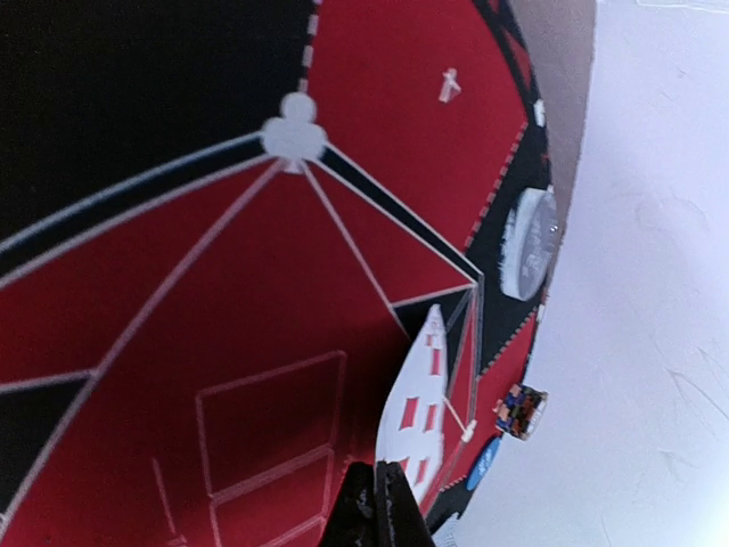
Q: Find the distance between the multi-coloured disc @ (523, 411) and the camera. (in centimetres)
A: 25.2 cm
Q: depth check: the surface at (278, 501) beyond the blue disc @ (489, 462)? True or false?
A: false
Q: Find the distance between the blue disc @ (489, 462) and the multi-coloured disc @ (523, 411). (in centimetres)
A: 6.3 cm
Q: What's the 3D distance the surface at (319, 236) to the surface at (581, 350), in centimetres?
A: 31.5 cm
Q: What's farther from the viewpoint: the surface at (319, 236) or the surface at (581, 350)?
A: the surface at (581, 350)
Q: Who's farther from the camera here, the surface at (526, 98) or the surface at (116, 507)?
A: the surface at (526, 98)
